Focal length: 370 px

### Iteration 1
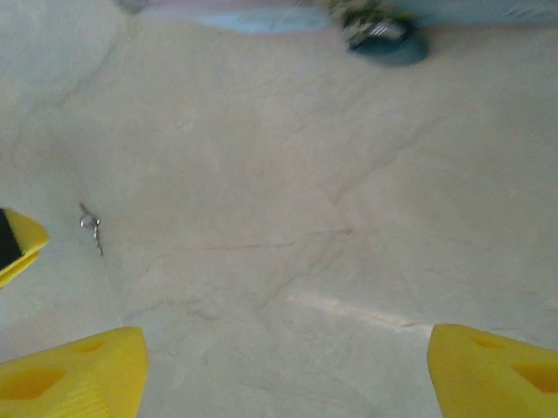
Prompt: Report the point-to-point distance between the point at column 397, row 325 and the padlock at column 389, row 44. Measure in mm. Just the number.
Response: 130

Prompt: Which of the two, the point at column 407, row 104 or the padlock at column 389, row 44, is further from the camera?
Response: point at column 407, row 104

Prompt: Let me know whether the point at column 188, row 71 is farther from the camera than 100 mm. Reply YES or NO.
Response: YES

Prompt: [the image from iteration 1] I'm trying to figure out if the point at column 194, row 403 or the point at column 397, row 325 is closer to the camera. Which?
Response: point at column 397, row 325

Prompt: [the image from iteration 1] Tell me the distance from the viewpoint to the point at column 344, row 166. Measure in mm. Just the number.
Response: 178


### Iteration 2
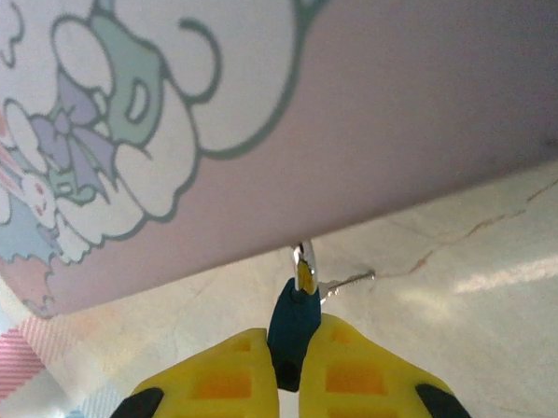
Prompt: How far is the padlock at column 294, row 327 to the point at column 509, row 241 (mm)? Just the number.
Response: 62

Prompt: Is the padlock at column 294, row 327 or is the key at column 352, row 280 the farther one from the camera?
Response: key

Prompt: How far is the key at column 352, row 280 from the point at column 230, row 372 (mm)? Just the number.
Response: 72

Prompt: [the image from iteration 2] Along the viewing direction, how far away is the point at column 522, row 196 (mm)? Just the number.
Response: 91

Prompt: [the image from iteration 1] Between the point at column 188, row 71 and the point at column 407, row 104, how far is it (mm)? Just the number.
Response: 129

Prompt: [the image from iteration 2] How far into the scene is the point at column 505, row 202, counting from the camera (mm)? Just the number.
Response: 94

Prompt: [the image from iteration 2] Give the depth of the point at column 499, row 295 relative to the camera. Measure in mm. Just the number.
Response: 106

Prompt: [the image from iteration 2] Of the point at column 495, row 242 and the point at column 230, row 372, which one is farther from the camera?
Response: point at column 495, row 242

